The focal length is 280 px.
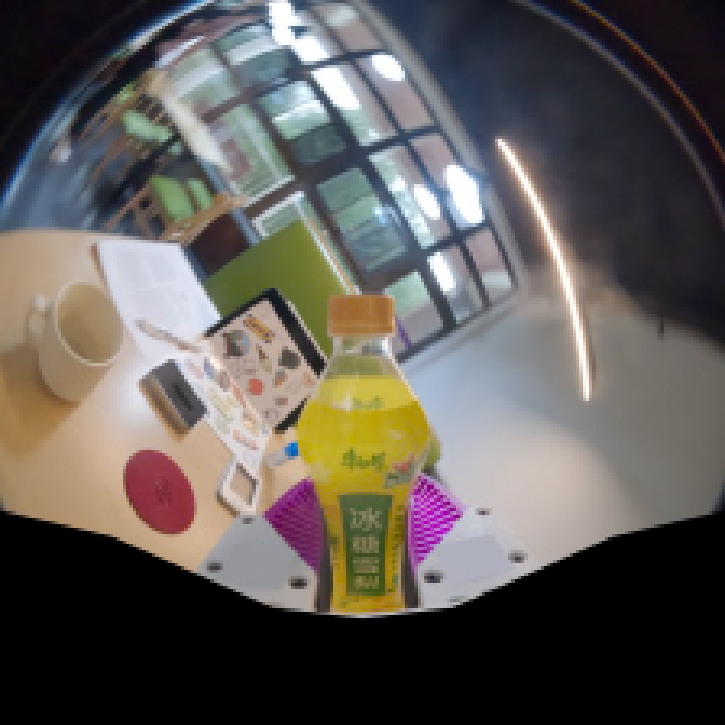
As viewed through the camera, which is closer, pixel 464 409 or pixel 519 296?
pixel 464 409

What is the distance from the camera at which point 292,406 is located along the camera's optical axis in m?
0.551

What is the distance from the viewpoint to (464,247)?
9.418 ft

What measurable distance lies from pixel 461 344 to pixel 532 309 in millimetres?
905

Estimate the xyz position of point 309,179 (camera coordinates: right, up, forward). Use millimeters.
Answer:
(-565, 1855, 2424)

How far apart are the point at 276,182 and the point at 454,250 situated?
2071 millimetres

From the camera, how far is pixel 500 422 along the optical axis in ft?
5.466

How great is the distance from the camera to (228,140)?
79.93 inches

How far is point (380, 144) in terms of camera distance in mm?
2350

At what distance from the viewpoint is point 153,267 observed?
36.0 centimetres

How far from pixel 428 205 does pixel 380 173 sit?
2.945 ft

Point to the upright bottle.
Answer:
[364, 454]

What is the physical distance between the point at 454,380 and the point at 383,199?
6.488 feet

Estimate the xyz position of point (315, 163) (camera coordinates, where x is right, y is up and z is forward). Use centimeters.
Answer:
(-50.1, 203.1, 235.5)

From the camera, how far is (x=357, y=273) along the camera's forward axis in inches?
113.22

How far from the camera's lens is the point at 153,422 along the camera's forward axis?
240mm

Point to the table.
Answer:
(82, 454)

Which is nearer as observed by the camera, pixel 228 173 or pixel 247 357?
pixel 247 357

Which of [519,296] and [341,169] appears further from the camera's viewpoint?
[519,296]
